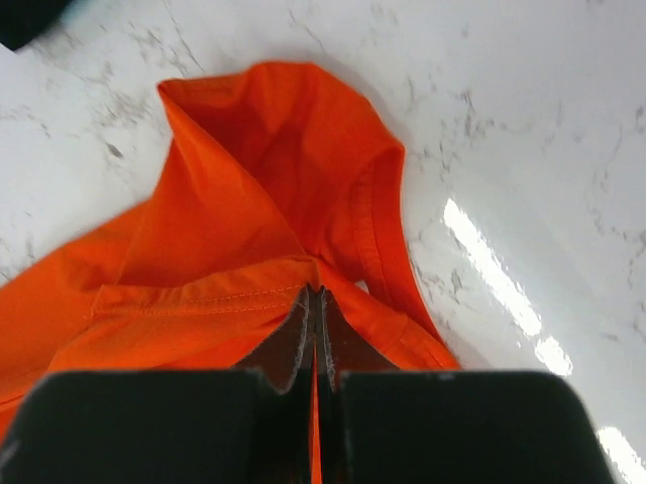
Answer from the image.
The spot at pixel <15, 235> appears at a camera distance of 0.285 metres.
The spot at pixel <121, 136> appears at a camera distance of 0.253 metres.
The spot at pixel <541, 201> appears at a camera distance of 0.203 metres.
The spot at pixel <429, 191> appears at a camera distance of 0.215 metres.
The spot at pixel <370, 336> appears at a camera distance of 0.208 metres.
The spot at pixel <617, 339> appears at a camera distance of 0.205 metres.
